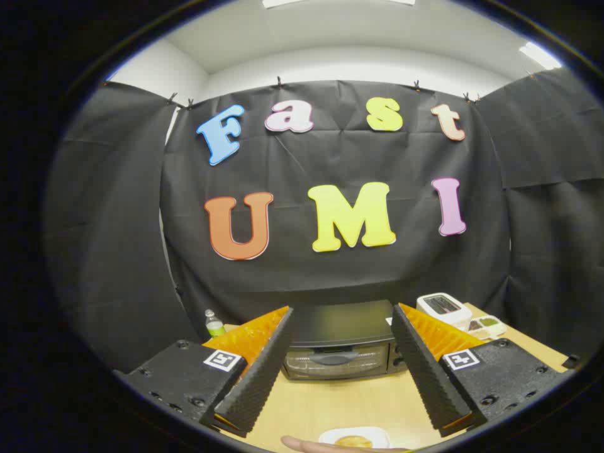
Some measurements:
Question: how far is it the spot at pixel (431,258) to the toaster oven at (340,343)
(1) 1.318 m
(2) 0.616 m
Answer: (2) 0.616 m

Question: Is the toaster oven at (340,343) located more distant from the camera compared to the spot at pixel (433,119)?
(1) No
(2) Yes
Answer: (1) No

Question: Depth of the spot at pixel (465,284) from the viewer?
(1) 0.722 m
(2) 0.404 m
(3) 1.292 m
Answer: (1) 0.722 m

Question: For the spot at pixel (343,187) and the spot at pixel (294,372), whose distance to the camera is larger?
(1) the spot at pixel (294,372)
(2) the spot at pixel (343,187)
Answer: (2) the spot at pixel (343,187)

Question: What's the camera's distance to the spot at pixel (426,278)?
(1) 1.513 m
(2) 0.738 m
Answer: (2) 0.738 m

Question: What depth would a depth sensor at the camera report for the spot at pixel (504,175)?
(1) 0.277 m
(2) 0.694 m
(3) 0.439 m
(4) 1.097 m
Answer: (2) 0.694 m

